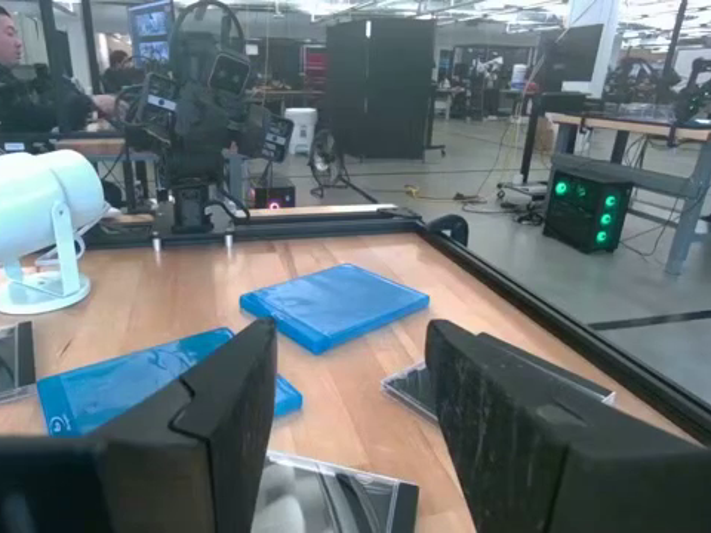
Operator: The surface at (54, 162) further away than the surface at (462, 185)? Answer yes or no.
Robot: no
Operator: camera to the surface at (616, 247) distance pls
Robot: 3.29 metres
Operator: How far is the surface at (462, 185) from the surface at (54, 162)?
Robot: 3.92 metres
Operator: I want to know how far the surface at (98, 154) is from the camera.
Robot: 1.58 metres
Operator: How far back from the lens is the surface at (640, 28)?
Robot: 3.54 metres
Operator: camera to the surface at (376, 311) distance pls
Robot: 0.51 metres
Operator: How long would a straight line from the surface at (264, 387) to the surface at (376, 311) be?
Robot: 0.43 metres
